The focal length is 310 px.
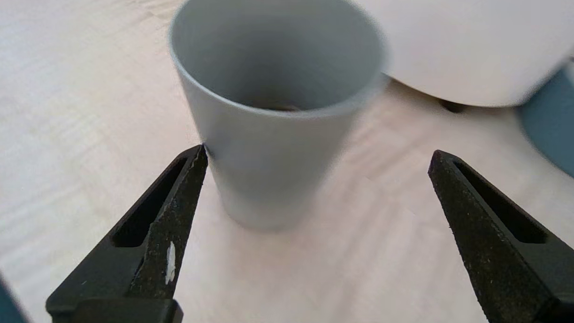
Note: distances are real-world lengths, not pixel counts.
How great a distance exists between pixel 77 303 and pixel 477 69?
256 mm

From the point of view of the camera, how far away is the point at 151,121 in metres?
0.227

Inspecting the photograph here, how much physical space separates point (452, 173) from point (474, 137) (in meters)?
0.174

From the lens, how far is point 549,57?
208 mm

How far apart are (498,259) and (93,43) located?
0.323m

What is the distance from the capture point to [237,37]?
13.8 cm

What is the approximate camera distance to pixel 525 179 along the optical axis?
0.750 ft

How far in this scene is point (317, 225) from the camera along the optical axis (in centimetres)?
19.3

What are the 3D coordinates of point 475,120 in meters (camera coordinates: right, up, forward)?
(0.163, 0.035, 0.259)

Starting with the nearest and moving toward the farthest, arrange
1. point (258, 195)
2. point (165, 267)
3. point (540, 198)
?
point (165, 267), point (258, 195), point (540, 198)

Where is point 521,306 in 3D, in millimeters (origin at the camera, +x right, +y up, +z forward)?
(56, -35, 71)

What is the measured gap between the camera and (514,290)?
0.073 meters

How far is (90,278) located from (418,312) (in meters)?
0.166

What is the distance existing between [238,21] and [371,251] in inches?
5.79

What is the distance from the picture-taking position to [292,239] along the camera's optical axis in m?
0.186

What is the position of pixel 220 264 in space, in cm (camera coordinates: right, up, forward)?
(-3.8, -5.8, 17.3)

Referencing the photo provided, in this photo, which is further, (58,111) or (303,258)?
(58,111)

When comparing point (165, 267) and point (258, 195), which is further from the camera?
point (258, 195)

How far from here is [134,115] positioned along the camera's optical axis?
0.228 m

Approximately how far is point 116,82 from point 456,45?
257 millimetres

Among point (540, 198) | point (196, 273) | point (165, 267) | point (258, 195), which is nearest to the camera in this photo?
point (165, 267)

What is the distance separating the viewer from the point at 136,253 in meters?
0.073
